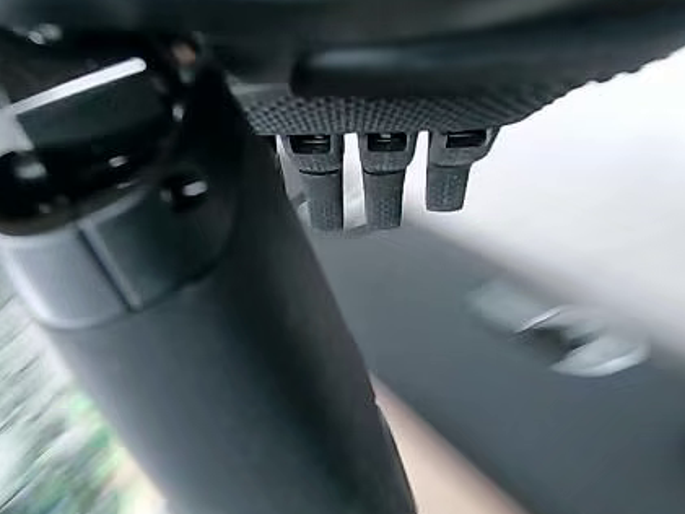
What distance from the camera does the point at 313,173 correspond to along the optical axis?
141mm

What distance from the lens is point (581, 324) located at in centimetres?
66.2

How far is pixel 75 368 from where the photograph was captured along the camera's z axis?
58 millimetres

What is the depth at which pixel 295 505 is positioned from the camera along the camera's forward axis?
7.0cm

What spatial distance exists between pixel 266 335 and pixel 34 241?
27 mm

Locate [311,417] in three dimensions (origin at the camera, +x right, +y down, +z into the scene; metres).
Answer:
(-0.004, 0.022, 0.067)

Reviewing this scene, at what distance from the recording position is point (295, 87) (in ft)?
0.202

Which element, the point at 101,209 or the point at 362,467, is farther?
the point at 362,467

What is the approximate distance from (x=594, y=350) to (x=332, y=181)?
23.03 inches

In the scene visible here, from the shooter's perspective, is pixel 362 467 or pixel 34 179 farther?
pixel 362 467

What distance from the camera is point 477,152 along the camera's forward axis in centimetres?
13.3

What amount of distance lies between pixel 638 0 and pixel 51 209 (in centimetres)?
6.2

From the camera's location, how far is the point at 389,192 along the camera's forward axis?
155 mm

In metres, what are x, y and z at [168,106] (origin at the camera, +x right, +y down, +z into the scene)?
(-0.018, -0.015, 0.051)

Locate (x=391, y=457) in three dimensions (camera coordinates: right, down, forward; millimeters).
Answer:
(9, 37, 88)

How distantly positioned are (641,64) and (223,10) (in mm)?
48

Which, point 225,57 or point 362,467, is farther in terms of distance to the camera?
point 362,467

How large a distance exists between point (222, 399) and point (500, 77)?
0.051m

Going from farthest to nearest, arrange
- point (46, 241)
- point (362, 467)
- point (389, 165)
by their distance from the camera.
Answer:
point (389, 165) > point (362, 467) > point (46, 241)

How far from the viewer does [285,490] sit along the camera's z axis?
68 millimetres

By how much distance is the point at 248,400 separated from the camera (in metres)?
0.060

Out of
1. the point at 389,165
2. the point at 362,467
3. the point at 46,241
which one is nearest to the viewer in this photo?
the point at 46,241

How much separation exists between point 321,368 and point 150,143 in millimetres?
37
